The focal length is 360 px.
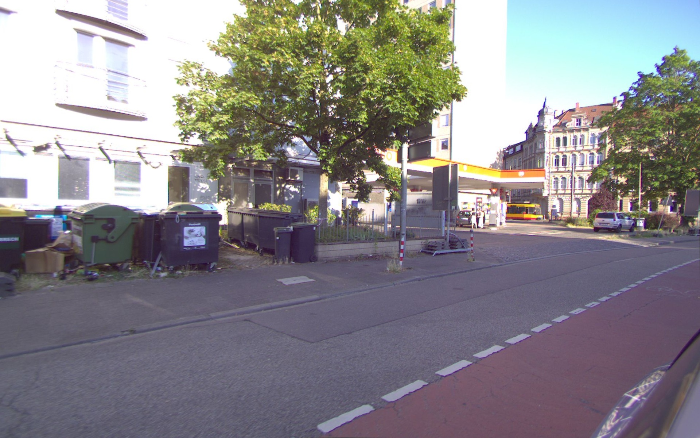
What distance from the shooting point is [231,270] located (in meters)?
8.49

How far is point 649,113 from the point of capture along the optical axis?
36395 mm

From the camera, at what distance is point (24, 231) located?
6720 millimetres

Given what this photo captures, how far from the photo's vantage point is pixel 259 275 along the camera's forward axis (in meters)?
8.23

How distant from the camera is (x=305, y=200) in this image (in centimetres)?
1740

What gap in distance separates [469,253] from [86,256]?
1121 cm

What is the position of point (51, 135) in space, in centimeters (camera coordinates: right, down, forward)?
(-843, -217, 1037)

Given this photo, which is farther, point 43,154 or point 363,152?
point 363,152

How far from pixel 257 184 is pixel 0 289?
35.0 feet

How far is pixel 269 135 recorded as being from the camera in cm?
1343

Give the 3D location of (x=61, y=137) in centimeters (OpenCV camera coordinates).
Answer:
(-826, -217, 1055)

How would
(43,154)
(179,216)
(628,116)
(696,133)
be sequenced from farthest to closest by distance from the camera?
(696,133)
(628,116)
(43,154)
(179,216)

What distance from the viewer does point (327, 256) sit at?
10344 millimetres

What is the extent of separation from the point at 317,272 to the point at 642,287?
6.98m

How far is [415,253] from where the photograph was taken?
12.1 metres

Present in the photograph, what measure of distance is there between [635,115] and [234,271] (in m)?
41.9

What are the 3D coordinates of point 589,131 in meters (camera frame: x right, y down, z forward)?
(45.42, -14.90, 67.36)

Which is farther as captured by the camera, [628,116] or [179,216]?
[628,116]

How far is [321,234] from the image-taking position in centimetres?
1085

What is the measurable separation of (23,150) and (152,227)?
638cm

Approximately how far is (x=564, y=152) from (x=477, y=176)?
183 ft

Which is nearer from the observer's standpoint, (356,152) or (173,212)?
(173,212)

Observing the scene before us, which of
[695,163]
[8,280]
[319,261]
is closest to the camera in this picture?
[8,280]
